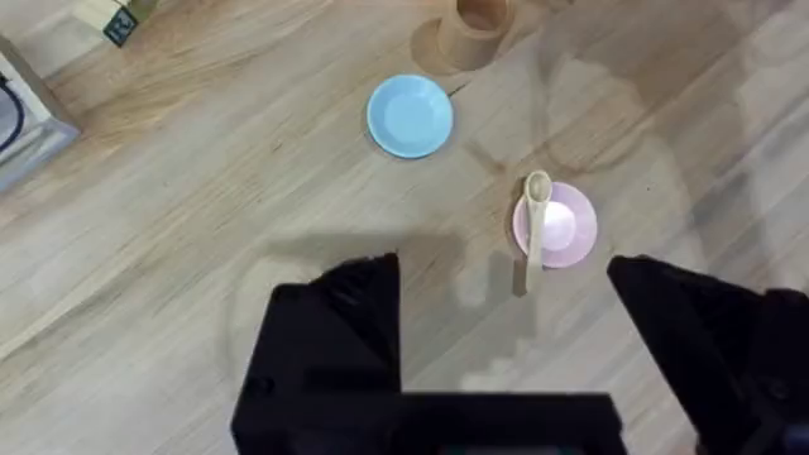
The width across the light-blue plate @ column 410, row 114 works out to 8.1cm.
Along the camera's viewing axis, the light-blue plate @ column 410, row 114 is 43.0cm out.
distance from the pink plate @ column 564, row 228 to the light-blue plate @ column 410, row 114 is roughly 17.9cm
The depth of the spoon-ended utensil @ column 534, row 228 is 42.1cm.
distance from the spoon-ended utensil @ column 534, row 228 to the tan container @ column 472, row 29 is roughly 18.1cm
